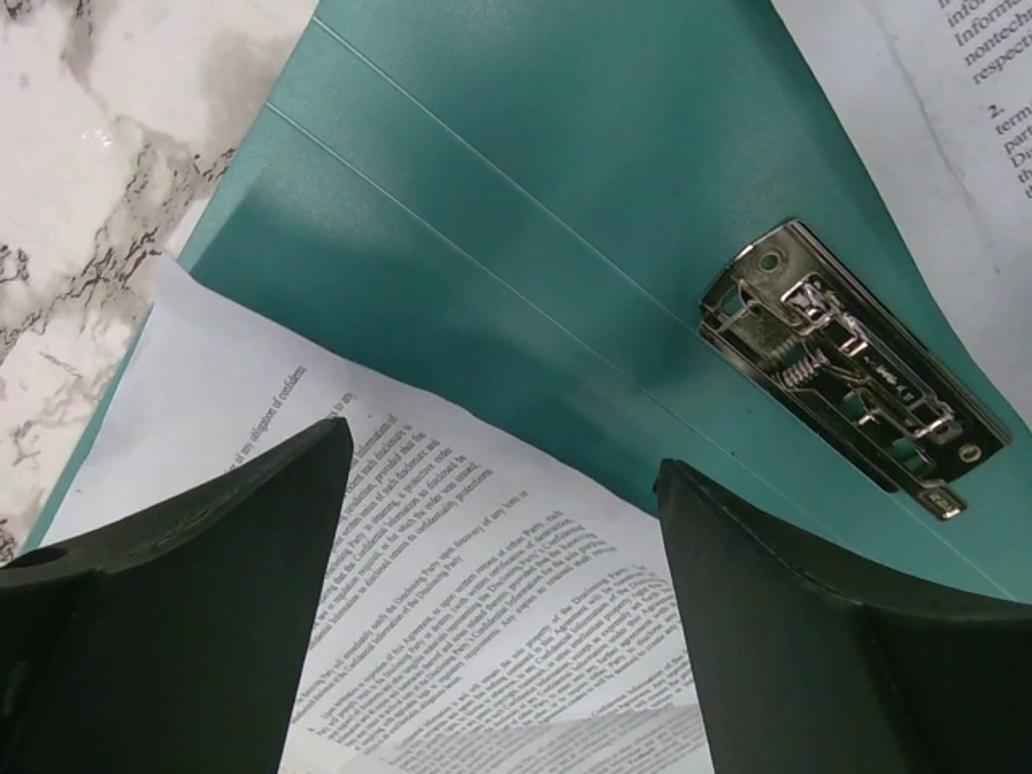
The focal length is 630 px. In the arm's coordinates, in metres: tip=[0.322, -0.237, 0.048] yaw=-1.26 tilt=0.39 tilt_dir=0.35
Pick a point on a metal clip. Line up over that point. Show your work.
Metal clip: at (786, 313)
Spot straight below the gripper: (499, 410)
Offset right in the image ≈ 0.073 m
Offset up in the image ≈ 0.030 m
Image right, in the arm's axes = (cos(yaw), sin(yaw)) = (cos(-1.26), sin(-1.26)) = (0.306, -0.952)
Image up, in the arm's axes = (-sin(yaw), cos(yaw)) = (0.952, 0.306)
Move = offset right * image right + offset up * image up = 0.073 * (0.306, -0.952) + 0.030 * (0.952, 0.306) = (0.051, -0.060) m
Goal = tip + move = (0.322, -0.237) + (0.051, -0.060) = (0.373, -0.297) m
Length of the move = sqrt(0.051^2 + (-0.060)^2) = 0.079 m
Lined up already (within 0.02 m)? 0.079 >= 0.02, so no
